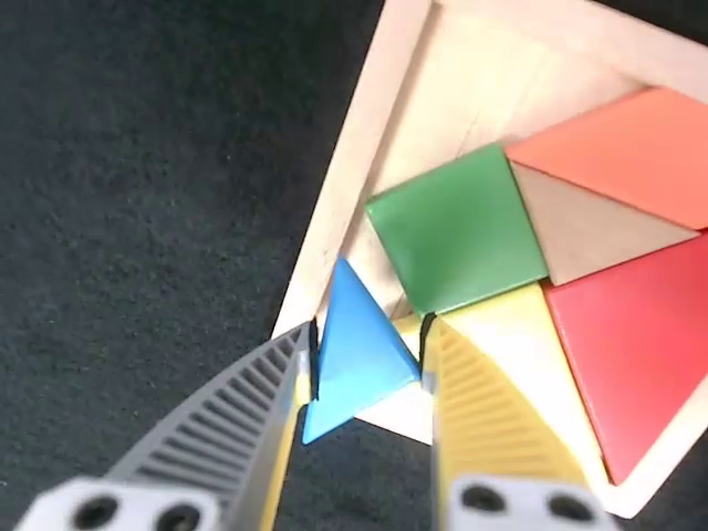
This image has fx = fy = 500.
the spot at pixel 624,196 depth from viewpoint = 12cm
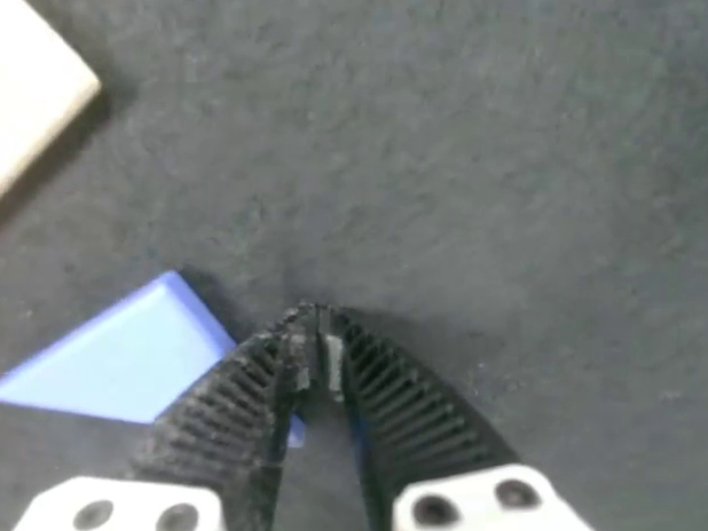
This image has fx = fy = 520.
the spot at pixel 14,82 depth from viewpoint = 8cm
